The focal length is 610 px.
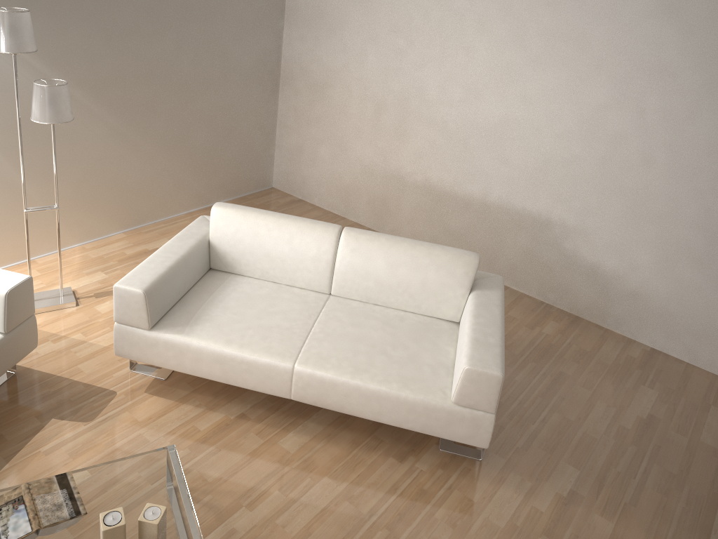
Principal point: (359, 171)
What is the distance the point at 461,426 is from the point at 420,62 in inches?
104

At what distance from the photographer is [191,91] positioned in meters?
4.64

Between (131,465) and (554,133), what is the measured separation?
3015 millimetres

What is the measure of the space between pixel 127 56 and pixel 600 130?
3.11 metres

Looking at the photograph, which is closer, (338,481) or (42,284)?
(338,481)

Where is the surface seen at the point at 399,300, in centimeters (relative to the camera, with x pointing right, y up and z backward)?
(21, -67, -317)

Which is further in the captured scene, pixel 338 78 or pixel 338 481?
pixel 338 78

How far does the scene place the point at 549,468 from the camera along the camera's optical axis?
2806 mm

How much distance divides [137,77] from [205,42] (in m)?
0.62

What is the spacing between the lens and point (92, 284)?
3808mm

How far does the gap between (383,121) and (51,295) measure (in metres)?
2.57

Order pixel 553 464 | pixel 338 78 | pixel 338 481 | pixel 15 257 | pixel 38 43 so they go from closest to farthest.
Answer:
pixel 338 481
pixel 553 464
pixel 38 43
pixel 15 257
pixel 338 78

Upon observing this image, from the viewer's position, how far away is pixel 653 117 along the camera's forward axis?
141 inches

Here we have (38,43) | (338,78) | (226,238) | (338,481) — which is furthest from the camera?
(338,78)

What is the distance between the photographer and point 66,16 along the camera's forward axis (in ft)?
12.2

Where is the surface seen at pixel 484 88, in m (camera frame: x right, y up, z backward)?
(0.86, 0.57, -4.21)

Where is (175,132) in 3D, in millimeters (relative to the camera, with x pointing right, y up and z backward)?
(-1384, 288, -4633)

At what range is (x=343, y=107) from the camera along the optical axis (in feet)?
16.4

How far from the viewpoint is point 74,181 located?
13.4 feet

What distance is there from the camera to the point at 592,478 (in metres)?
2.78

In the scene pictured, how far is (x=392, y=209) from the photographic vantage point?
4.89m

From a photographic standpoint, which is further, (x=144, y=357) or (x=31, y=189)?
(x=31, y=189)

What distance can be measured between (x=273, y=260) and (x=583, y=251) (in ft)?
6.74
